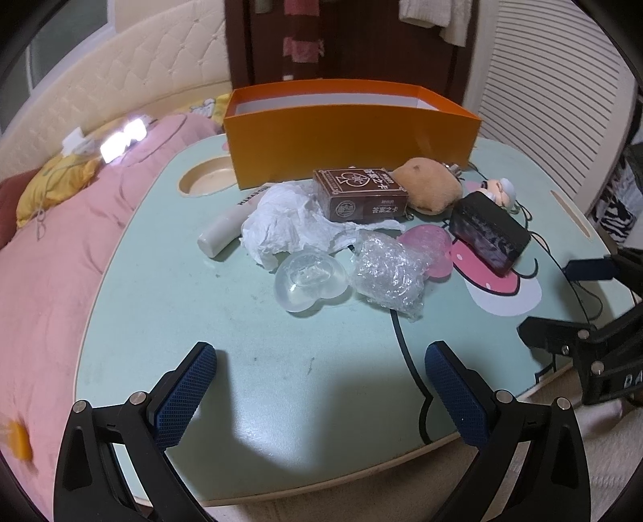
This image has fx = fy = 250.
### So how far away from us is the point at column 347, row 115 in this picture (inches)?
6.2

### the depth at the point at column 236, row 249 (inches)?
6.1

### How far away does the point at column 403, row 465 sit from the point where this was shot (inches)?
3.1

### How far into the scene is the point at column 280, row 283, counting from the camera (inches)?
4.8

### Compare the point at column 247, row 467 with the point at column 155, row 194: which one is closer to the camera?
point at column 247, row 467

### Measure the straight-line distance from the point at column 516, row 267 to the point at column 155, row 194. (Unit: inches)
12.8

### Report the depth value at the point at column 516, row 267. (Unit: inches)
5.2

